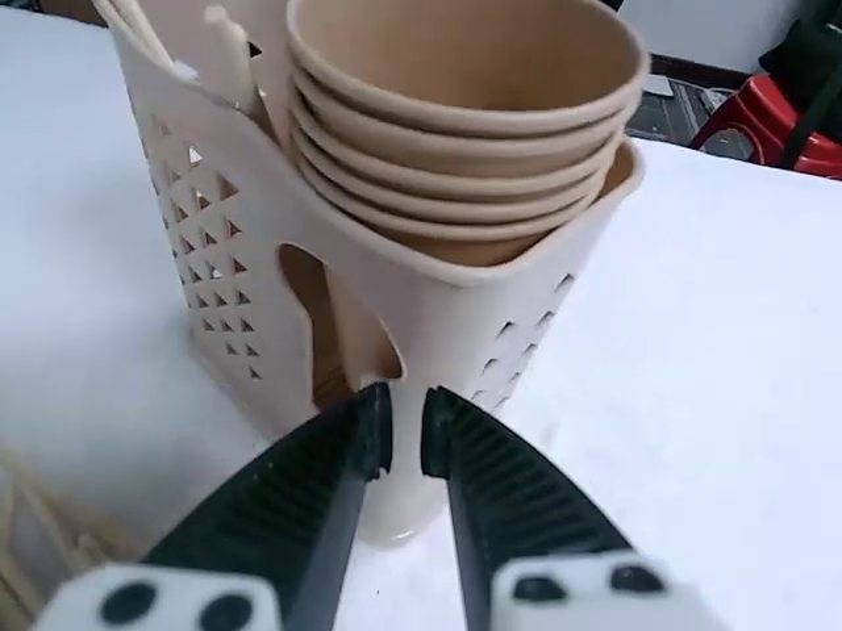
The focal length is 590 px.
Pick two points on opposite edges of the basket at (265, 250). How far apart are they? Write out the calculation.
True span ≈ 13.9 cm
Opposite edges: (137, 124), (528, 359)
Span in pixels = √((528 - 137)² + (359 - 124)²) = 456 px
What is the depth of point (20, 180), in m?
0.327
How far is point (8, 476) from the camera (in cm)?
22.9
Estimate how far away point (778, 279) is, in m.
0.365
